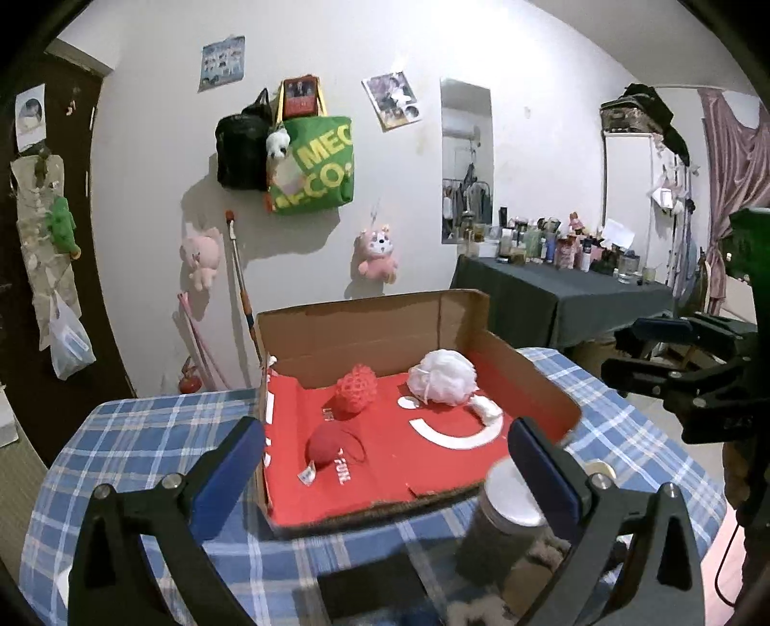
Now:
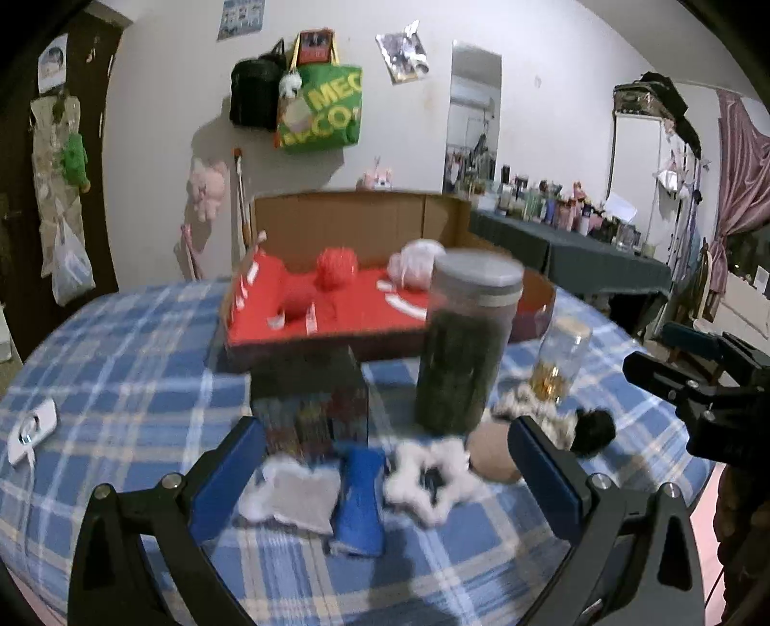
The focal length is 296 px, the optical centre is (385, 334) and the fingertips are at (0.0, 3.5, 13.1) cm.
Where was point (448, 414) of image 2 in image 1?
[487, 576]
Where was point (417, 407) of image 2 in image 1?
[460, 567]
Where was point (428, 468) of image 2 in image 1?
[473, 620]
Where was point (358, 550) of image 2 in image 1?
out of view
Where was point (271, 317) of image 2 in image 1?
[302, 472]
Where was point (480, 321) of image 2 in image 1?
[520, 538]
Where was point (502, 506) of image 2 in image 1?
out of view
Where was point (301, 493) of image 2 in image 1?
out of view
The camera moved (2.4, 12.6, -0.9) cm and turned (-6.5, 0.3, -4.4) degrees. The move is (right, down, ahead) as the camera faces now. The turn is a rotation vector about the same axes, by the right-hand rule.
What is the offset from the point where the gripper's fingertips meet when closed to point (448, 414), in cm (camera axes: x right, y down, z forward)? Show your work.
Same point in image 1: (487, 576)
Lens distortion: too large to triangulate
Depth by eye ≈ 20.1 cm
Right of the camera ≈ 4.5 cm
Down from the camera ≈ 5.7 cm
From the fingertips = (right, down, depth) - fingertips = (4.5, 5.7, 20.1) - (0.0, 3.5, 13.1) = (4.5, 2.2, 7.0) cm
Between the fingers? no
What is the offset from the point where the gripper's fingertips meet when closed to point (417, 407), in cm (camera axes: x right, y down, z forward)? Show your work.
Same point in image 1: (460, 567)
Lens distortion: too large to triangulate
Depth by eye ≈ 22.1 cm
Right of the camera ≈ 2.5 cm
Down from the camera ≈ 5.6 cm
From the fingertips = (right, down, depth) - fingertips = (2.5, 5.6, 22.1) - (0.0, 3.5, 13.1) = (2.5, 2.1, 9.0) cm
Between the fingers? no
